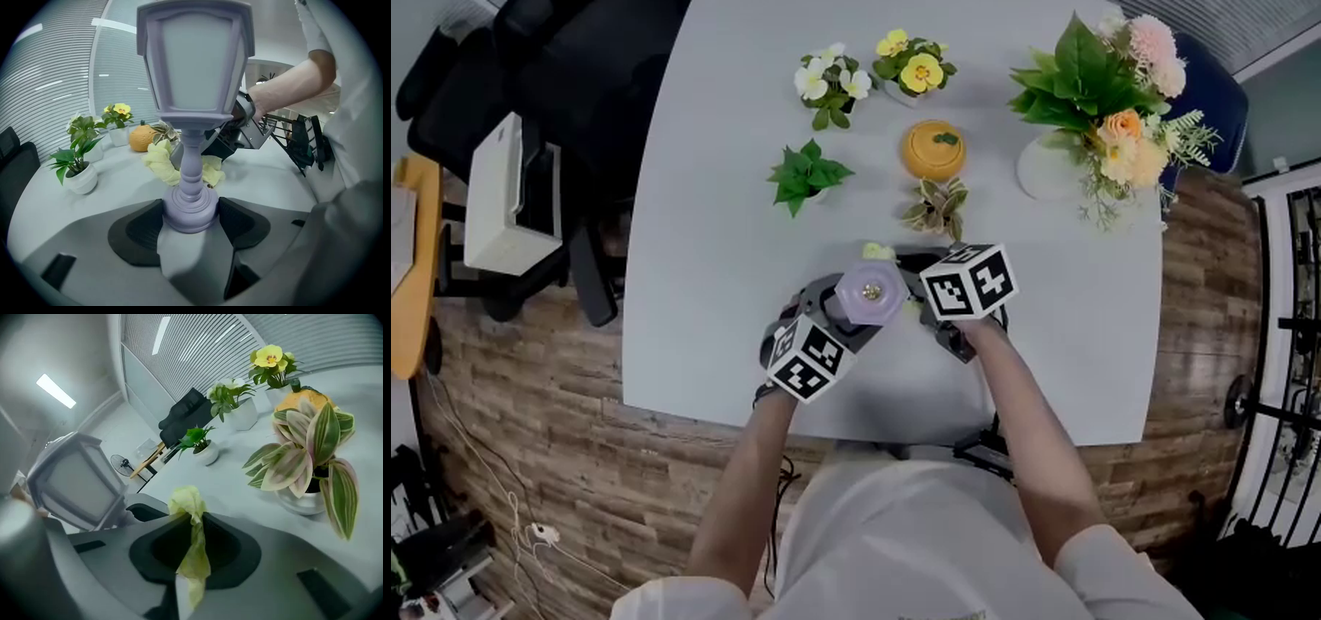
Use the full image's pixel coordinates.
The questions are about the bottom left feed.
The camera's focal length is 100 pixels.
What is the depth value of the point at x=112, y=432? 258.8 centimetres
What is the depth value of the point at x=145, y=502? 15.5 centimetres
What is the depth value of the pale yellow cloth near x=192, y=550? 10.0 centimetres
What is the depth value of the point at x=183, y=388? 90.0 centimetres
